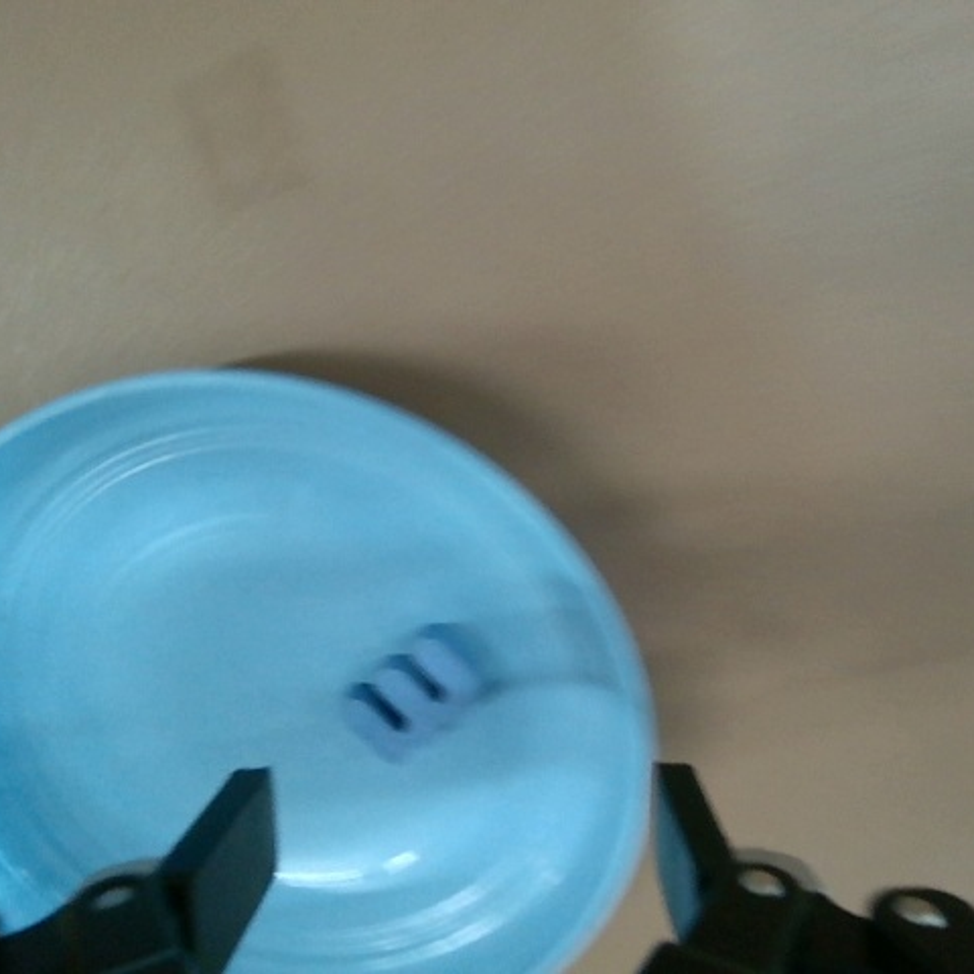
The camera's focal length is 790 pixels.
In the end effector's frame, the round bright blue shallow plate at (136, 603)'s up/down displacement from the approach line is 3 cm up.
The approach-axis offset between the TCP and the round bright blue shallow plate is 5 cm.
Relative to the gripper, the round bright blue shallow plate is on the left.
